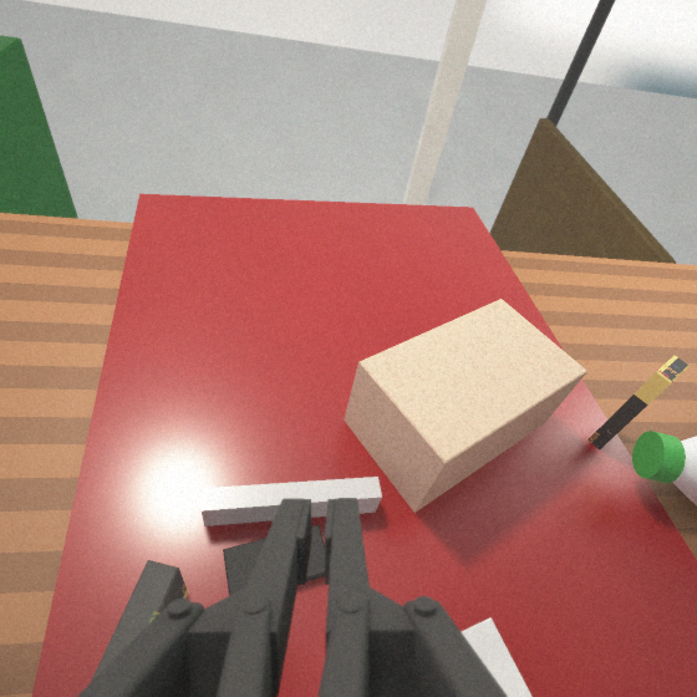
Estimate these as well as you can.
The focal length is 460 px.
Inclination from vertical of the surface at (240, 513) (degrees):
1
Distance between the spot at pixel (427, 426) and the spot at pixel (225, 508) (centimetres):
11.4
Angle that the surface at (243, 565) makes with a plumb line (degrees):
90
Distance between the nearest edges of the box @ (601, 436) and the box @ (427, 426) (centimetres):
3.2
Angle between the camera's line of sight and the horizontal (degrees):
47
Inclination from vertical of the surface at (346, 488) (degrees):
90
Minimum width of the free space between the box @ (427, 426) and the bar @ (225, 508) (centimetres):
1.5
